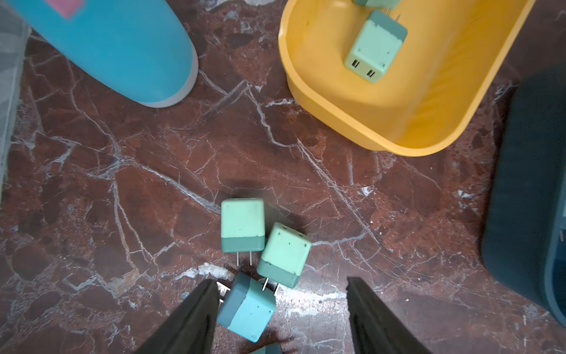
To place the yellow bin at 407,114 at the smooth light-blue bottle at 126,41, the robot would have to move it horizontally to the left in the image.
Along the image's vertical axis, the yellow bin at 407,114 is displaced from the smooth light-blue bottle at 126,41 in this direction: down.
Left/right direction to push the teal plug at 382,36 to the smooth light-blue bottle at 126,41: left.
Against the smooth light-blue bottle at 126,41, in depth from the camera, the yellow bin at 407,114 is farther.
